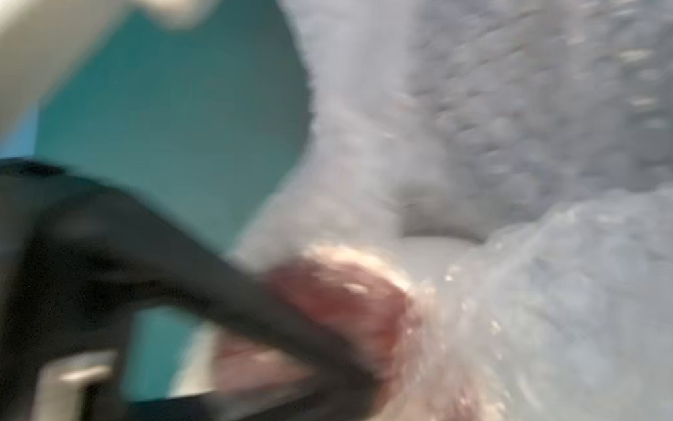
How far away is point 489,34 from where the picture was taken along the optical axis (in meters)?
0.15

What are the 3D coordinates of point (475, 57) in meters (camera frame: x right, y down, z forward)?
(0.047, -0.048, 0.150)

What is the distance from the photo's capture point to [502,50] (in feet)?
0.48

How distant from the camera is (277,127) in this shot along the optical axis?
0.23m

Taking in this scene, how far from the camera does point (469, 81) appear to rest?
0.15 metres

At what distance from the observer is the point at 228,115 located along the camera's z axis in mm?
255

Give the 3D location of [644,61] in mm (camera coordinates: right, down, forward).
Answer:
(84, -38, 121)

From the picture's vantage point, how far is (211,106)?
0.874 ft

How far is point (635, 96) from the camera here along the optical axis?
123 millimetres

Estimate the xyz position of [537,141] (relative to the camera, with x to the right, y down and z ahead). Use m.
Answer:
(0.063, -0.020, 0.139)

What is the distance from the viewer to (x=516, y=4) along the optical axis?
14.4cm

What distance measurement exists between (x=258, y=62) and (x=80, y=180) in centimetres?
16.5

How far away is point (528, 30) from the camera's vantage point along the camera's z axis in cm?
14.1
